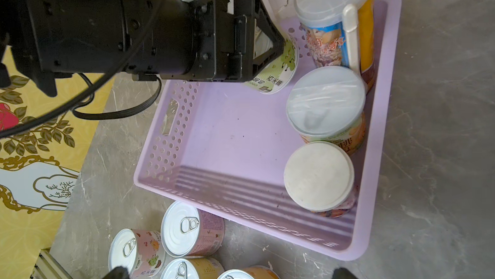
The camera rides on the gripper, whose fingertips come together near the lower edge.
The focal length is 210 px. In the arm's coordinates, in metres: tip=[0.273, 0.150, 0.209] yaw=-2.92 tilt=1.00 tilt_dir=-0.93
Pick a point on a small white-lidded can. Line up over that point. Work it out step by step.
Small white-lidded can: at (193, 230)
Where the gripper would land: (318, 266)
Error right in the image ≈ -0.146 m
Error up in the image ≈ 0.039 m
Image right, in the arm's axes = (cos(yaw), sin(yaw)) = (cos(-2.92), sin(-2.92)) = (-0.976, -0.220)
Image up, in the arm's axes = (-sin(yaw), cos(yaw)) = (0.220, -0.976)
Move = error right × image right + error up × image up = -0.146 × (-0.976, -0.220) + 0.039 × (0.220, -0.976) = (0.151, -0.006) m
New position = tip + move = (0.273, 0.150) + (0.151, -0.006) = (0.424, 0.144) m
Distance to move = √(0.151² + (-0.006)²) = 0.151 m
Already lined up (within 0.02 m)? 0.151 ≥ 0.02, so no
